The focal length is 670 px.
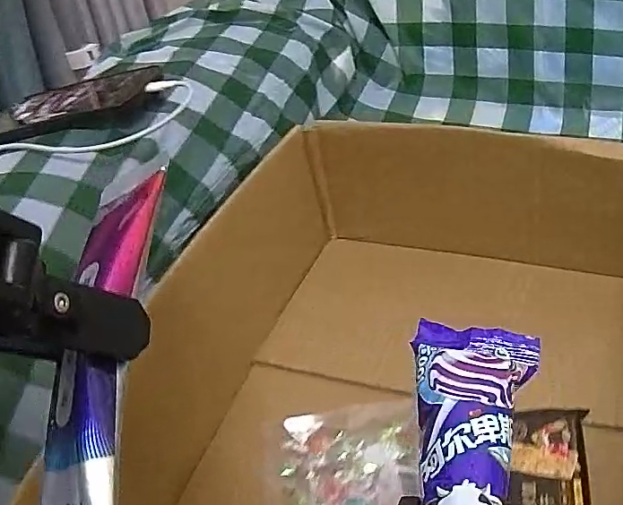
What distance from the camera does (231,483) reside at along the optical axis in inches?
14.37

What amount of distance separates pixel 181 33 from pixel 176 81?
151 mm

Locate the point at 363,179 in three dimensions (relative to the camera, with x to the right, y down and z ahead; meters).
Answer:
(0.036, -0.053, 0.482)

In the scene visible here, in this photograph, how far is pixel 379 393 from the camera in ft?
1.303

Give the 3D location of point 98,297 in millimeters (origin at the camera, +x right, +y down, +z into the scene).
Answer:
(-62, 11, 186)

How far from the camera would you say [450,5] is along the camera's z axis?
0.667 metres

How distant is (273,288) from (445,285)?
0.118 metres

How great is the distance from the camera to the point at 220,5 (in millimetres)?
653

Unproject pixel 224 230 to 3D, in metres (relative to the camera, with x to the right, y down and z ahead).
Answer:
(-0.053, -0.014, 0.404)

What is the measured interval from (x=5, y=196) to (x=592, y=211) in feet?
1.310

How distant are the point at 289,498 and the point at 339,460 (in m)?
0.034

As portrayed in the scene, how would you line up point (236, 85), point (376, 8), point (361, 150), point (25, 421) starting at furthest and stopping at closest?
point (376, 8) → point (236, 85) → point (361, 150) → point (25, 421)

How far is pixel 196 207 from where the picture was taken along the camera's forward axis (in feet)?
1.665

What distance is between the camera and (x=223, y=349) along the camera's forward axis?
1.337ft

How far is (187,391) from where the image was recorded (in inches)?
14.77

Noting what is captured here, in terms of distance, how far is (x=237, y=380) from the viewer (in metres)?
0.422

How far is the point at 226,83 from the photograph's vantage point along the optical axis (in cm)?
57.0

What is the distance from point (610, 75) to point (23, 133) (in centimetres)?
54.3

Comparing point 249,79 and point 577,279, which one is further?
point 249,79

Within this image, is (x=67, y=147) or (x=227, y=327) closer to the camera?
(x=227, y=327)

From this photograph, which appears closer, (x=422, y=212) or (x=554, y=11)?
(x=422, y=212)

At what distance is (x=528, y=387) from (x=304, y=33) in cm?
43.0

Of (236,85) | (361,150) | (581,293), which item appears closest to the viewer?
(581,293)
